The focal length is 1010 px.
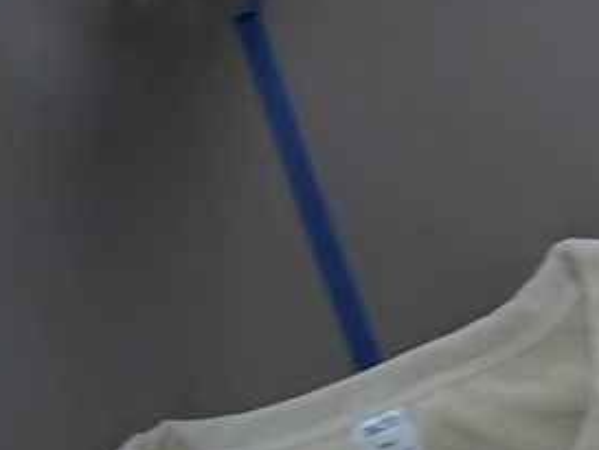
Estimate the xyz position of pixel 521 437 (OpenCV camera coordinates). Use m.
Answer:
(0.070, 0.067, 0.321)

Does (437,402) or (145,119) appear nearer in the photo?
(437,402)

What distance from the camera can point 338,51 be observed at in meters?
0.370

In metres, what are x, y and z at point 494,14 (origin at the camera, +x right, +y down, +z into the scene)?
(0.069, -0.074, 0.354)

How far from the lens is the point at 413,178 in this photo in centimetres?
35.1

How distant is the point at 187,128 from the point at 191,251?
0.155ft

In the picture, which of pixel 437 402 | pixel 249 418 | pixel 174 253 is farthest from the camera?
pixel 174 253

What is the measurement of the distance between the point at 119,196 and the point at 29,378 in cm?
7.5

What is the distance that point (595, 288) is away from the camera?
320mm

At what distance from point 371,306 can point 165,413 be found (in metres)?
0.084

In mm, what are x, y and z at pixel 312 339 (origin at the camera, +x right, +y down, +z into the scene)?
(5, 39, 352)

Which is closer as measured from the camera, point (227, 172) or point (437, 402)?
point (437, 402)

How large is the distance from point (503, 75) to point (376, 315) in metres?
0.094

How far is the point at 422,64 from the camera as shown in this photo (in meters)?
0.359

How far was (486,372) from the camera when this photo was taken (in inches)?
12.91

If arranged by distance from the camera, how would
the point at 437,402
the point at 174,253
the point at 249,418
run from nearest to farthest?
the point at 437,402, the point at 249,418, the point at 174,253

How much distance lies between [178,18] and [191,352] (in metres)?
0.128

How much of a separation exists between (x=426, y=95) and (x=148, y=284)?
0.403 ft

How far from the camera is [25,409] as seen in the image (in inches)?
15.04

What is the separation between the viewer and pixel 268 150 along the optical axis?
14.61 inches

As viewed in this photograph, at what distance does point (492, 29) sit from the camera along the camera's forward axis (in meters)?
0.353

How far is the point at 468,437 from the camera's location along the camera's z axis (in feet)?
1.066

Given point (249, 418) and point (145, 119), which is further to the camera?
point (145, 119)
